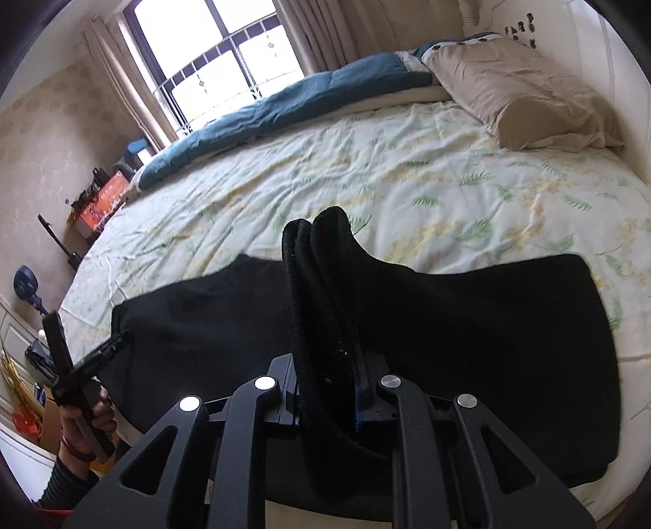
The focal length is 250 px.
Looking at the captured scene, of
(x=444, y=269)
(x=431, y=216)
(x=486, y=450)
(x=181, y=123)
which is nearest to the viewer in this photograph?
(x=486, y=450)

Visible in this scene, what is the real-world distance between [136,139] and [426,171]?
234.5 centimetres

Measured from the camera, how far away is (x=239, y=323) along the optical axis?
229 mm

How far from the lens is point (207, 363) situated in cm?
20.8

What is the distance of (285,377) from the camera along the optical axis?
3.29 inches

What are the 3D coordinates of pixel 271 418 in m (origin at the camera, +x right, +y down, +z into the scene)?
(-0.018, 0.045, 0.065)

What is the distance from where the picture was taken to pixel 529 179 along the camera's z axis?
0.244 metres

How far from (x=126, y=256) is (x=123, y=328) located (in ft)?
1.233

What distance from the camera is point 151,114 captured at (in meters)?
1.388

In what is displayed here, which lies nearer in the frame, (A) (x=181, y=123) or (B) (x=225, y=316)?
(B) (x=225, y=316)

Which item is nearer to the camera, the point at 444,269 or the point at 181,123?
the point at 444,269

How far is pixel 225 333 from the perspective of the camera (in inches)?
8.91

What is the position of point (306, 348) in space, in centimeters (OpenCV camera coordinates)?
(-0.8, 2.8, 8.6)

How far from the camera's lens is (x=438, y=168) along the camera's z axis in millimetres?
321

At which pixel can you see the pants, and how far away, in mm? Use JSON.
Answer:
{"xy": [321, 285], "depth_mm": 106}

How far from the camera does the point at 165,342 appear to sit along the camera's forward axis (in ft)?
0.782

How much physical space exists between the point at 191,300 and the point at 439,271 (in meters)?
0.276

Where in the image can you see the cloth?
[488, 326]

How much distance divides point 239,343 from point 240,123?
79.7cm

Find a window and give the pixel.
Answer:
(227,61)
